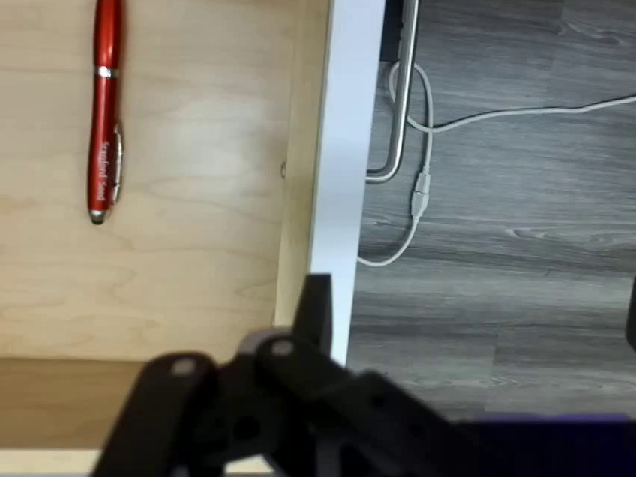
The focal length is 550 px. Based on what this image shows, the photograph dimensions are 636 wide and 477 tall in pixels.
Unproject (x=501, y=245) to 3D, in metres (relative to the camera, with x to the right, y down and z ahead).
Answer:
(0.376, 0.015, 1.095)

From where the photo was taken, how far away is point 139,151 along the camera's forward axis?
31.1 centimetres

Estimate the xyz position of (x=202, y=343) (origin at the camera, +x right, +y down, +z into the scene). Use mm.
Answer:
(-69, 64, 343)

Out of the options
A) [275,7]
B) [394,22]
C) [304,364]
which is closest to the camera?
[304,364]

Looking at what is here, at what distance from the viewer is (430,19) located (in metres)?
0.968

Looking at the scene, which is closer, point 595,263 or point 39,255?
point 39,255

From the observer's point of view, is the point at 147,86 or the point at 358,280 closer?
the point at 147,86

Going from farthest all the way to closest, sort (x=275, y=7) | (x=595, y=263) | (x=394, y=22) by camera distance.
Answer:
(x=595, y=263), (x=394, y=22), (x=275, y=7)

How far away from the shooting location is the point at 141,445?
3.58 inches

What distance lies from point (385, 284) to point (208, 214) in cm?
81.1

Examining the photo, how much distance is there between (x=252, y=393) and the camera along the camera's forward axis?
0.374 ft

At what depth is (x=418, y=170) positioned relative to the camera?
104.4 centimetres

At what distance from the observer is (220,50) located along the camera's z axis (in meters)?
0.298

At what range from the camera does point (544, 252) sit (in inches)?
43.68

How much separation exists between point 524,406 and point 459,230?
1.526 ft

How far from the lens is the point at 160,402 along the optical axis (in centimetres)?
10.1

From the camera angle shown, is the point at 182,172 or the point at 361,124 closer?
the point at 361,124

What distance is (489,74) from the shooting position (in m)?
1.005

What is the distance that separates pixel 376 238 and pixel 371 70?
867mm

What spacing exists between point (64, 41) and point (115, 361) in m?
0.180

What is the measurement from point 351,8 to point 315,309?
0.128 m

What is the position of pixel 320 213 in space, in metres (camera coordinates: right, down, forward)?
(0.001, -0.010, 0.228)

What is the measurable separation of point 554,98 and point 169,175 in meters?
0.926
